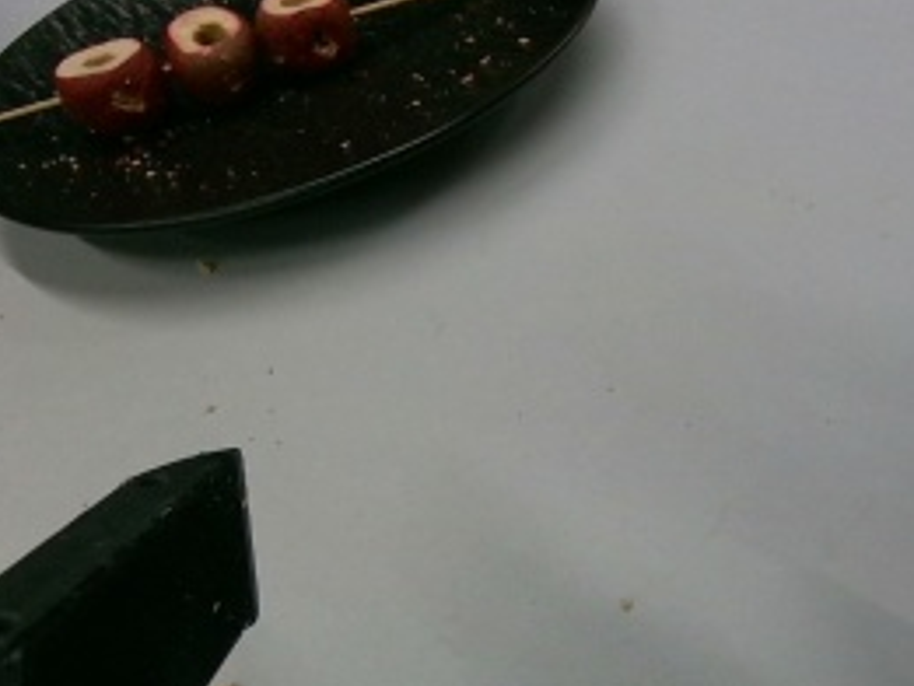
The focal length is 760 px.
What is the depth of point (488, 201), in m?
0.20
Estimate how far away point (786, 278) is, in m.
0.17
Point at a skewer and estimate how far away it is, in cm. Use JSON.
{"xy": [26, 113], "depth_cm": 22.2}
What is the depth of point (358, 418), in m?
0.16
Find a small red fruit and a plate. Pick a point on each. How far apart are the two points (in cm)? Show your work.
Small red fruit: at (306, 19), depth: about 22.5 cm
Plate: at (453, 47), depth: about 23.2 cm
Gap across the image: about 4.3 cm
Depth gap = 23.2 - 22.5 = 0.7 cm
Distance = sqrt(gap across the image^2 + depth gap^2) = sqrt(4.3^2 + 0.7^2) = 4.4 cm
